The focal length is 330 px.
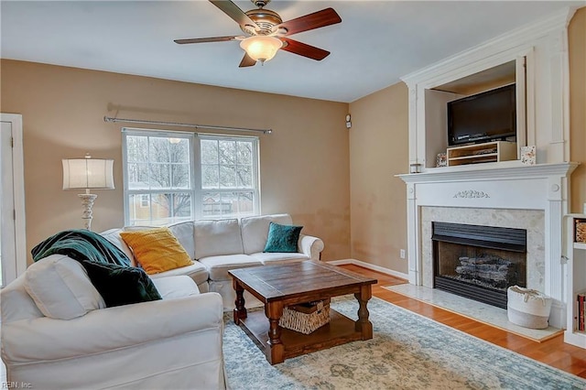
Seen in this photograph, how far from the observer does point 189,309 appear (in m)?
1.72

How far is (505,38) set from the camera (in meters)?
3.09

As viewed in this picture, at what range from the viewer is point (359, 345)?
2504 millimetres

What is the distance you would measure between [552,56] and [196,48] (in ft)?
10.5

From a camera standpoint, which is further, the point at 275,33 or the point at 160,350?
the point at 275,33

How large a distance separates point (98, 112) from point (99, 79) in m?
0.38

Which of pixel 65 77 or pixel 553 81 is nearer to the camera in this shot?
pixel 553 81

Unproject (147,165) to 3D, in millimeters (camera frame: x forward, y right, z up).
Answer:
(4121, -1804, 370)

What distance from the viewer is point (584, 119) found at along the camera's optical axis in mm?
2656

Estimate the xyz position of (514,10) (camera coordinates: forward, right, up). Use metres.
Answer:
(2.65, 1.77, 1.47)

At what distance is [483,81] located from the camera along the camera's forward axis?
149 inches

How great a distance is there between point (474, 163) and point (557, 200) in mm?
907

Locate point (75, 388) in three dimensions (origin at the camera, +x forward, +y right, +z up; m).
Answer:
(1.56, -1.02, -0.91)

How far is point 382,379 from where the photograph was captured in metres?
2.05

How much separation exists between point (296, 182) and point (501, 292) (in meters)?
2.90

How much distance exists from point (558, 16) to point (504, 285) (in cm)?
248

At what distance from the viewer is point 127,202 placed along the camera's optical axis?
13.1ft

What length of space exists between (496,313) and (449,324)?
60 centimetres

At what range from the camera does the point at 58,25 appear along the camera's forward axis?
277 cm

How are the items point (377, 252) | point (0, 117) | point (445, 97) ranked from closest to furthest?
point (0, 117)
point (445, 97)
point (377, 252)

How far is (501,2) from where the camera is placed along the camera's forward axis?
2537mm

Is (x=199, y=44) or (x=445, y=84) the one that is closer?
(x=199, y=44)

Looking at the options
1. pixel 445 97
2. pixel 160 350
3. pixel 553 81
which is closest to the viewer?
pixel 160 350
